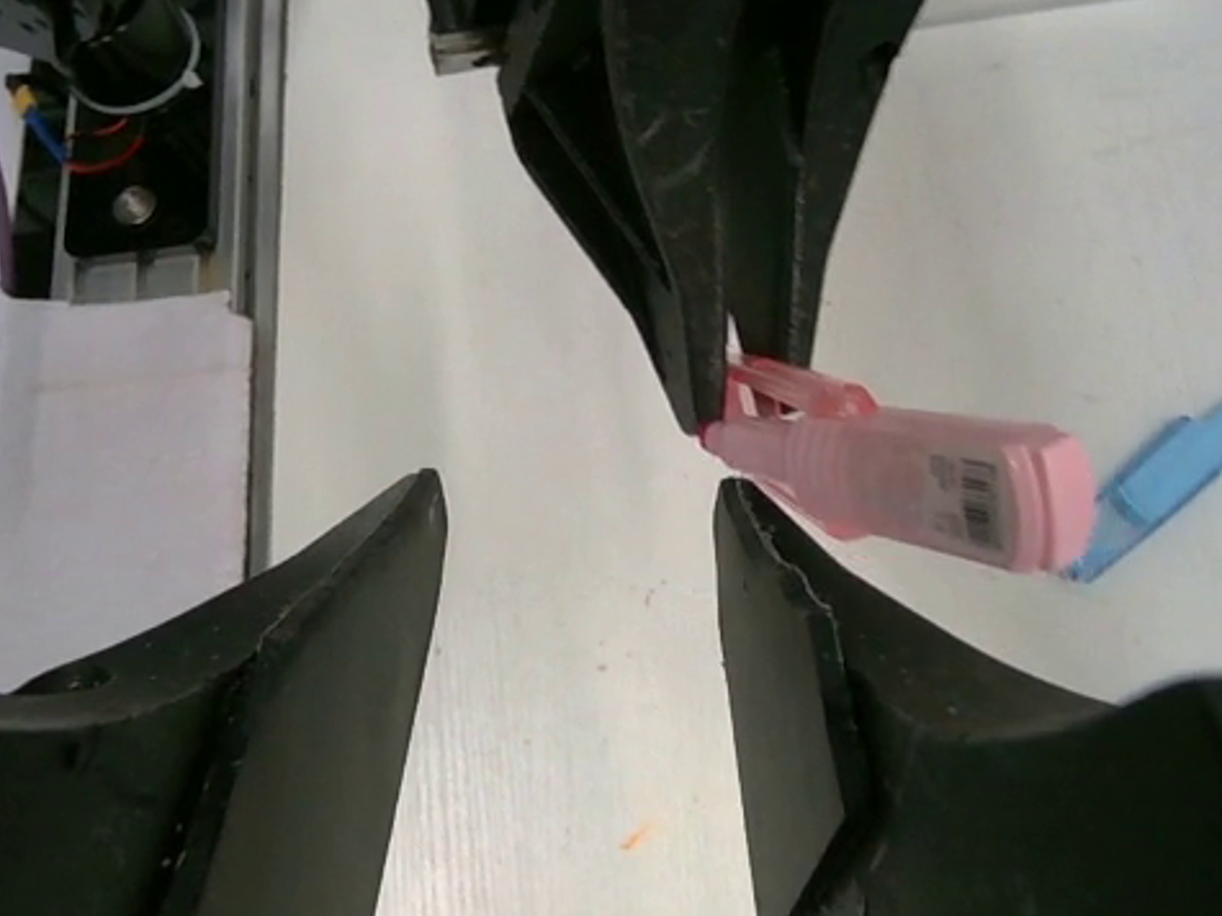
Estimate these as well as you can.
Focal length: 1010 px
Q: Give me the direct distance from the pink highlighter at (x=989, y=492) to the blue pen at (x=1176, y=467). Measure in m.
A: Roughly 0.311 m.
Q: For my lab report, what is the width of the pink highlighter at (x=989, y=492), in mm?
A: Something like 20 mm.
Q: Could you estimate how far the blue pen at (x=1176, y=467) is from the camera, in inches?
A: 15.7 in from the camera.
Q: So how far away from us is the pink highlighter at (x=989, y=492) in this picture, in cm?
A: About 13.9 cm.
